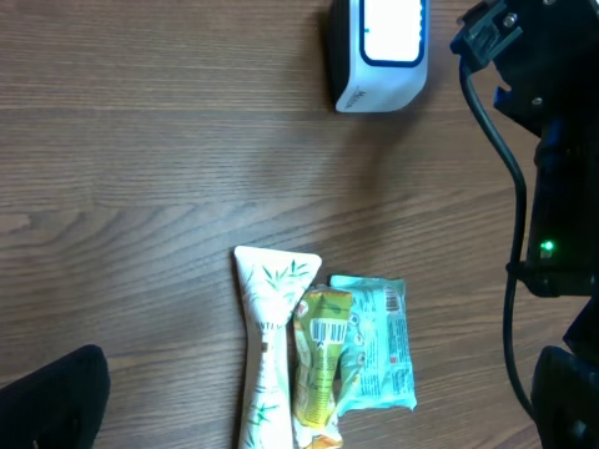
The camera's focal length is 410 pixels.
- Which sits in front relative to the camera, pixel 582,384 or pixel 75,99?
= pixel 582,384
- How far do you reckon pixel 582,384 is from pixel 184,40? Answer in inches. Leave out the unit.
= 16.4
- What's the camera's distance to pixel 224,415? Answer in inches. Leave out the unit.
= 14.2
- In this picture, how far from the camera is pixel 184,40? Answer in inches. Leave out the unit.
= 15.5
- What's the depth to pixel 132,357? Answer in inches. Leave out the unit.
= 13.6
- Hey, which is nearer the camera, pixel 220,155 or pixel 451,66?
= pixel 220,155
